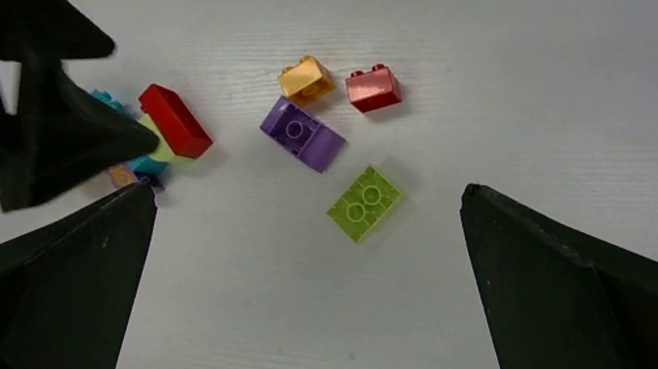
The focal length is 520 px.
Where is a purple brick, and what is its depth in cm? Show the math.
Location: (302, 134)
Endpoints: (270, 113), (333, 157)
Apparent size = √((333 − 270)² + (157 − 113)²) = 77 px
Physical size ≈ 5.8 cm
Depth = focal length × physical size ÷ apparent size = 520 × 5.8 ÷ 77 = 39.2 cm
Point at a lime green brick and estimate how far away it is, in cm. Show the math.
Location: (368, 200)
Endpoints: (340, 228), (388, 180)
Apparent size = √((388 − 340)² + (228 − 180)²) = 68 px
Physical size ≈ 4.7 cm
Depth = focal length × physical size ÷ apparent size = 520 × 4.7 ÷ 68 = 35.9 cm
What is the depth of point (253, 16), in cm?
43.9
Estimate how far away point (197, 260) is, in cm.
41.1
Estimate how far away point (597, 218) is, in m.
0.319
